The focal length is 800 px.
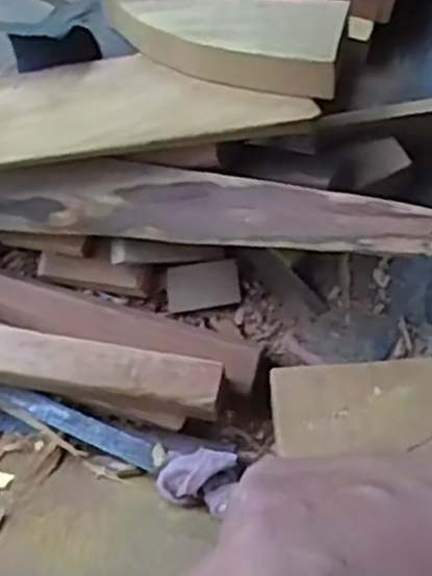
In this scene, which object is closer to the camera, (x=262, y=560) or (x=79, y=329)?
(x=262, y=560)

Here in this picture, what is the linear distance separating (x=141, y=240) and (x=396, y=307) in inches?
9.68

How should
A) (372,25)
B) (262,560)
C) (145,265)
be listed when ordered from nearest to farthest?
(262,560) → (145,265) → (372,25)

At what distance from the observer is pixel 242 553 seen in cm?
22.1

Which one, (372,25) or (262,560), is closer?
(262,560)

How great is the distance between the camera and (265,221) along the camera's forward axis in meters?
0.67

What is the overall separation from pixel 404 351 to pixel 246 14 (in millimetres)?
337

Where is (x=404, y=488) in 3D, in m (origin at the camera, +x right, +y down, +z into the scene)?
(0.056, 0.060, 0.241)

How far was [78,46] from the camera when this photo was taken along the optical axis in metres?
0.76

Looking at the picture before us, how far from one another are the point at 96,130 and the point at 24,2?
9.79 inches

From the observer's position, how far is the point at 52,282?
29.54 inches

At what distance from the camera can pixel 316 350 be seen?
737 mm

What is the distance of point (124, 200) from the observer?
27.21 inches

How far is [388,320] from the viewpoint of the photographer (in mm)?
746

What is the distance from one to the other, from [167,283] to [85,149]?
149mm

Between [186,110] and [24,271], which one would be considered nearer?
[186,110]

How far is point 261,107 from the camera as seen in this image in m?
0.68

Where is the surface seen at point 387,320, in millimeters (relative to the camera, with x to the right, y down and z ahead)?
(159, 30, 746)

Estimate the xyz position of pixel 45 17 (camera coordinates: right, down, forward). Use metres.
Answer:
(-0.177, -0.281, 0.822)

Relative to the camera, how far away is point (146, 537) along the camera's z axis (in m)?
0.61

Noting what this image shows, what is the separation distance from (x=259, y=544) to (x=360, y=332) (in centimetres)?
53.7

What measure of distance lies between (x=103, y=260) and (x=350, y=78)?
12.84 inches

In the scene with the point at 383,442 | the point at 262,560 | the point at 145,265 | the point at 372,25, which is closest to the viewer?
the point at 262,560
